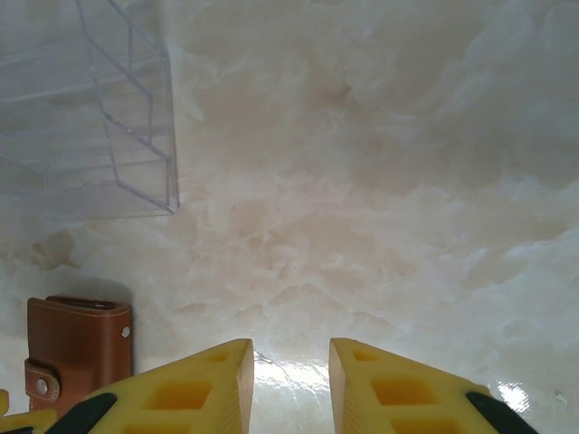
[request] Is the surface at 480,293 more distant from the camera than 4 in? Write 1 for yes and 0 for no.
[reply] 1
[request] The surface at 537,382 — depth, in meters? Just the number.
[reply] 0.167
